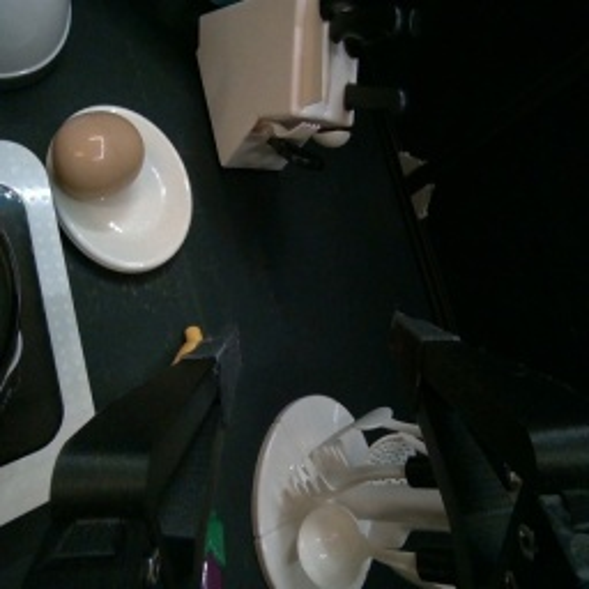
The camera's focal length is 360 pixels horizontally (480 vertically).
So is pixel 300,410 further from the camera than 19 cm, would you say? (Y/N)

Y

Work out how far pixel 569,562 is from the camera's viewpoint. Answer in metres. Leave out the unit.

0.062

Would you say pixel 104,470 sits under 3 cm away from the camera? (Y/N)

N

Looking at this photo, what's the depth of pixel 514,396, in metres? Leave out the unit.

0.082

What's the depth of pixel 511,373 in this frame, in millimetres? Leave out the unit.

91

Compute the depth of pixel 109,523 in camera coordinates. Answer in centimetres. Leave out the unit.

7.1

